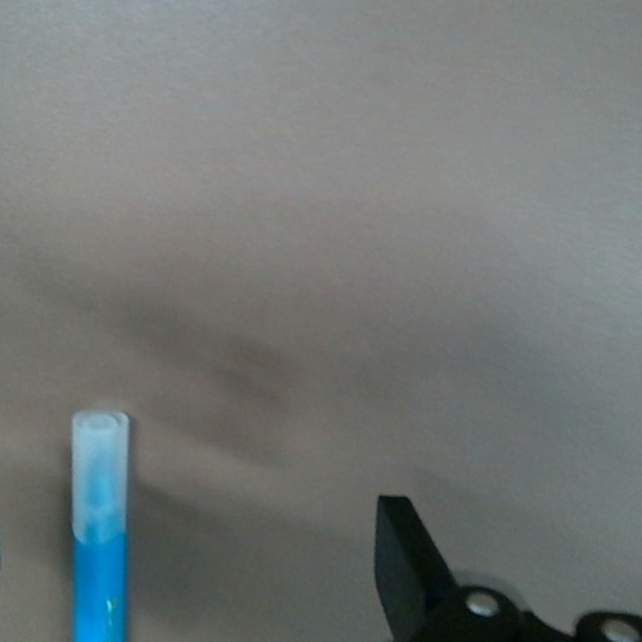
**Question:** Which way, and how far, should the hand shift sideways to be centered on the marker near (102, 431)? (Unit: mm)
**Answer:** 27 millimetres to the left.

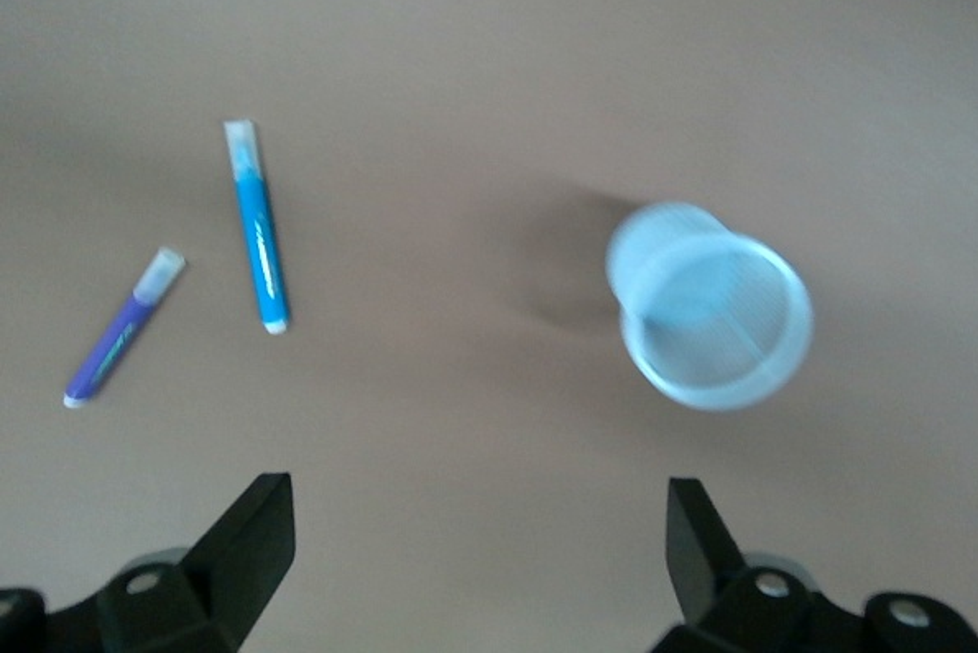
**Question:** Which way, and how far, should the hand shift sideways to be centered on the marker near (166, 265)? (Unit: mm)
**Answer:** 217 millimetres to the left.

